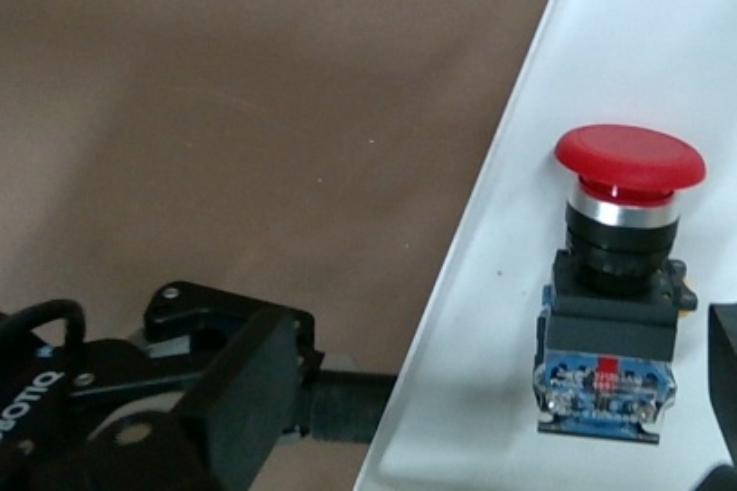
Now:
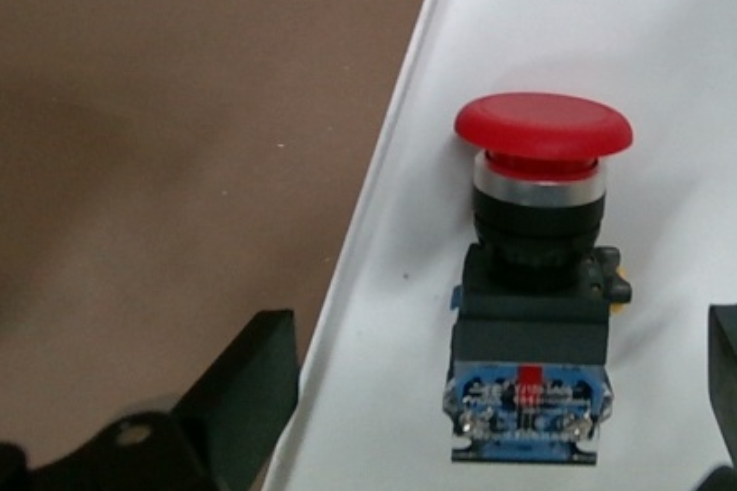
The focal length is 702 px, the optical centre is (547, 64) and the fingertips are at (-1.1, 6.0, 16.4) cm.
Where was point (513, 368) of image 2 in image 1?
[593, 358]
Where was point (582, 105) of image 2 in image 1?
[663, 141]
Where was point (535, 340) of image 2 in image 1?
[613, 336]
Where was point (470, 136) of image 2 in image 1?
[568, 163]
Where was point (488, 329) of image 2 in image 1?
[574, 324]
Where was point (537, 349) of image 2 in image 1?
[614, 344]
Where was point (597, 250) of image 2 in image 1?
[667, 262]
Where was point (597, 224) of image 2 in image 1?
[670, 243]
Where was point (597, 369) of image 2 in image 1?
[663, 364]
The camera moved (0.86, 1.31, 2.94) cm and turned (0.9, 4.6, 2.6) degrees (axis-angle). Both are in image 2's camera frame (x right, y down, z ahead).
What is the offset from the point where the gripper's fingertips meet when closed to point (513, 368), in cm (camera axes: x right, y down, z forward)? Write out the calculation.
Match in image 1: (593, 358)
Lens distortion: small
With the camera's turn undone = (593, 358) rotated by (-0.9, -4.6, -2.6) degrees = (550, 369)
Shift in x = 550 - 513 = 37 px
Pixels from centre = 550 - 547 = 3 px
Depth = (focal length * move right - pixels from centre * move ahead) / shift = (702 * 0.86 - 3 * 2.94) / 37 = (603.72 - 8.82) / 37 = 594.9 / 37 = 16.1 cm
Right of the camera = (x - centre x) * depth / focal length = (513 - 547) * 16.1 / 702 = -0.8 cm
Down from the camera = (y - centre y) * depth / focal length = (368 - 64) * 16.1 / 702 = 7.0 cm
From the fingertips = (right, down, depth) - fingertips = (-0.8, 7.0, 16.1) - (-1.1, 6.0, 16.4) = (0.3, 1.0, -0.3) cm
Would the fingertips close on that exact spot? maybe
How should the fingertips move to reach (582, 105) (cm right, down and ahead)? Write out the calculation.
Match in image 1: (663, 141)
Lens distortion: small
With the camera's turn undone = (663, 141) rotated by (-0.9, -4.6, -2.6) degrees = (609, 147)
Shift in y = 147 - 105 = 42 px
Pixels from centre = 147 - 64 = 83 px
Depth = (focal length * move down - pixels from centre * move ahead) / shift = (702 * 1.31 - 83 * 2.94) / 42 = (919.62 - 244.02) / 42 = 675.6 / 42 = 16.1 cm
Right of the camera = (x - centre x) * depth / focal length = (582 - 547) * 16.1 / 702 = 0.8 cm
Down from the camera = (y - centre y) * depth / focal length = (105 - 64) * 16.1 / 702 = 0.9 cm
From the fingertips = (right, down, depth) - fingertips = (0.8, 0.9, 16.1) - (-1.1, 6.0, 16.4) = (1.9, -5.1, -0.3) cm
Would the fingertips close on that exact spot? no
